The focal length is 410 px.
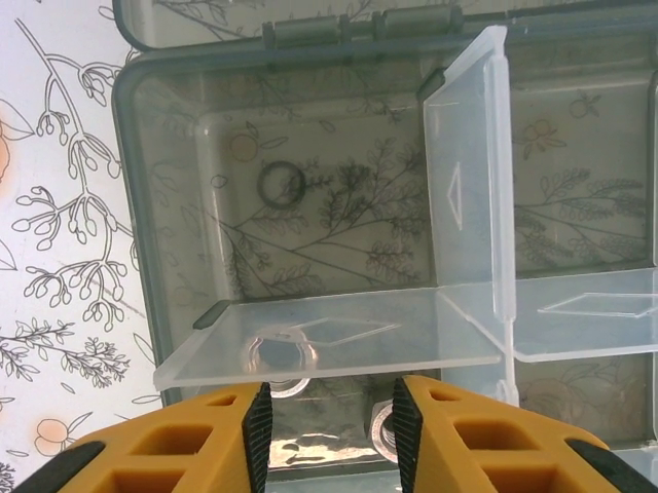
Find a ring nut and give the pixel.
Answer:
(280, 185)

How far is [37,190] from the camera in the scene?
0.14 m

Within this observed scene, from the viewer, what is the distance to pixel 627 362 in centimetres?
14.0

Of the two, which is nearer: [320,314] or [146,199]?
[146,199]

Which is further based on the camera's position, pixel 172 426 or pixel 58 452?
pixel 58 452

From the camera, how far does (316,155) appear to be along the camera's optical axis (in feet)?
0.43

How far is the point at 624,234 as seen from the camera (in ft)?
0.44

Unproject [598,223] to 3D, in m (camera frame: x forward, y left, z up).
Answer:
(0.134, -0.092, 0.008)

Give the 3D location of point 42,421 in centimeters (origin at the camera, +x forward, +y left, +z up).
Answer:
(14.6, 10.3, -6.4)

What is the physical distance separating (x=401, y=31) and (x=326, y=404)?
11.8 cm

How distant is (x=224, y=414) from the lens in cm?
7.2

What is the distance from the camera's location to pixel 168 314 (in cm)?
9.1

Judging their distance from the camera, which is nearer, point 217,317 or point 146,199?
point 146,199

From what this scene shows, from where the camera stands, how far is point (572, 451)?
5.8cm

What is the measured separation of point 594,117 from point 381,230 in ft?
0.25

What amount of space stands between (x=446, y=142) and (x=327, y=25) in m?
0.04

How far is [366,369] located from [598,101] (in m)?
0.12

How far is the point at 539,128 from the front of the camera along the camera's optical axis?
130 millimetres
